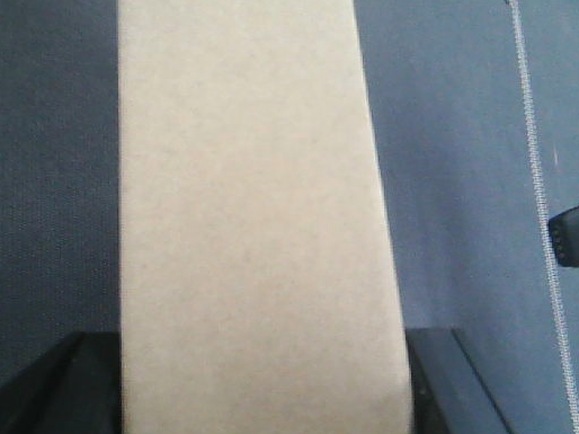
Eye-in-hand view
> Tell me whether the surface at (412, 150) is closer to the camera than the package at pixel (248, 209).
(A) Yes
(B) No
(B) No
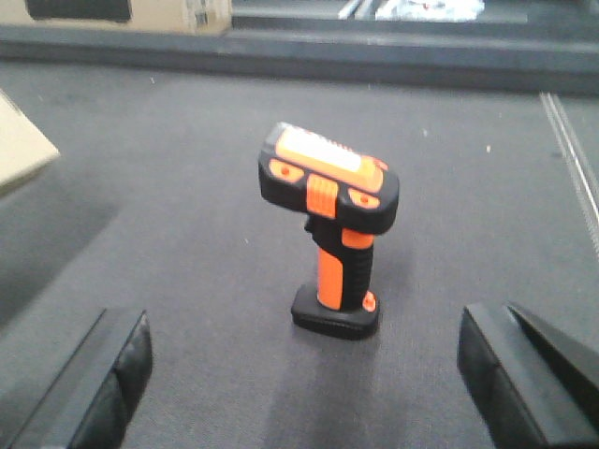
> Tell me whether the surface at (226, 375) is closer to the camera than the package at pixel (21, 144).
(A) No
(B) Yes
(B) Yes
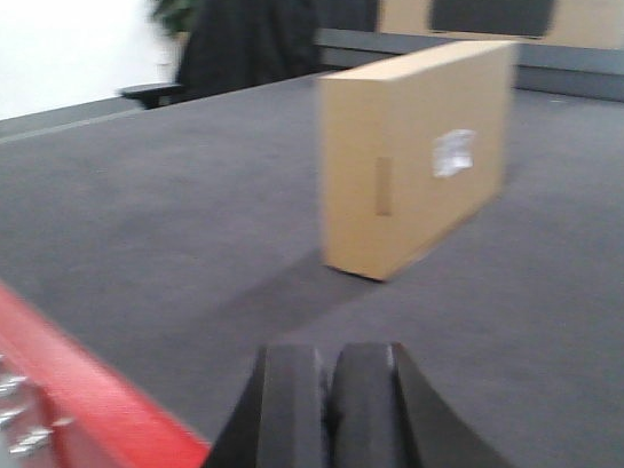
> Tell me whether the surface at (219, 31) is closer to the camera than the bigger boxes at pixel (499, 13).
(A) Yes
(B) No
(B) No
